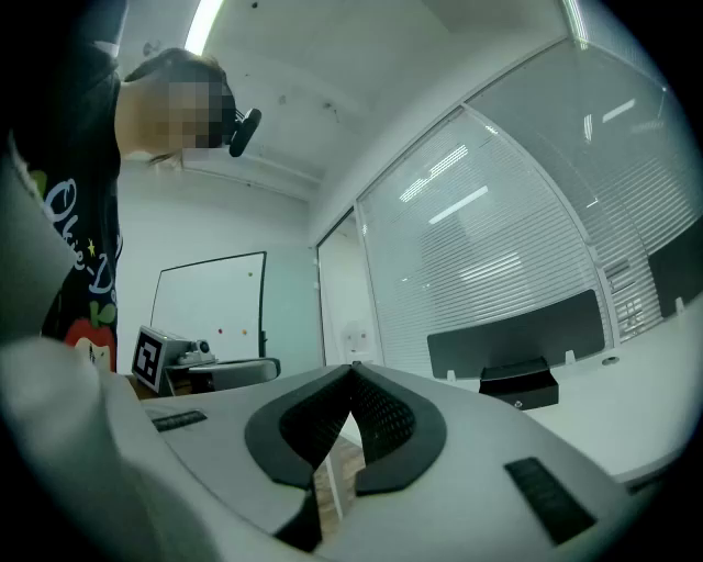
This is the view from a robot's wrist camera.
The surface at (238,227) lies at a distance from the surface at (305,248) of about 3.0 ft.
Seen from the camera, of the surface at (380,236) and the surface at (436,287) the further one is the surface at (380,236).
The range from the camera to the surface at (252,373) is 0.5 ft.
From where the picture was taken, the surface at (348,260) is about 5.3 ft away.
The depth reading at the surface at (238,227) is 6.0 ft.
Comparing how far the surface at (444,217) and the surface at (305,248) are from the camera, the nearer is the surface at (444,217).
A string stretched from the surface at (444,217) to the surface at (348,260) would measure 3.2 ft.
